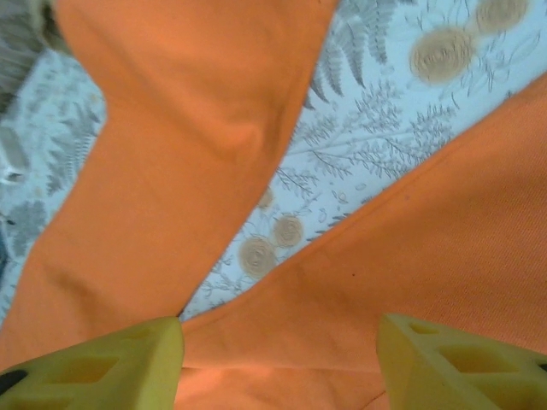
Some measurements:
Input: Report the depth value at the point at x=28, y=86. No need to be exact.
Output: approx. 21 inches
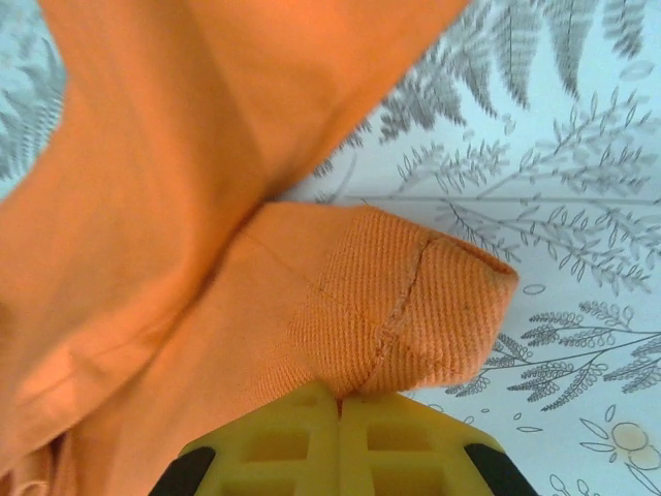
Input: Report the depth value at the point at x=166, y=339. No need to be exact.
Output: approx. 8 inches
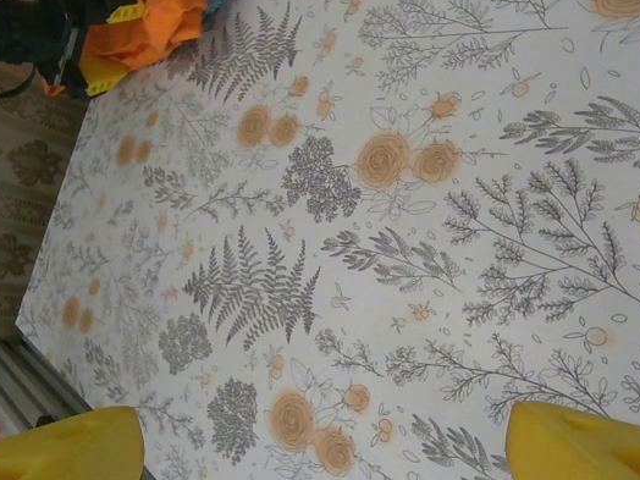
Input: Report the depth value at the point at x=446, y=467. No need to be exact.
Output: approx. 10 inches
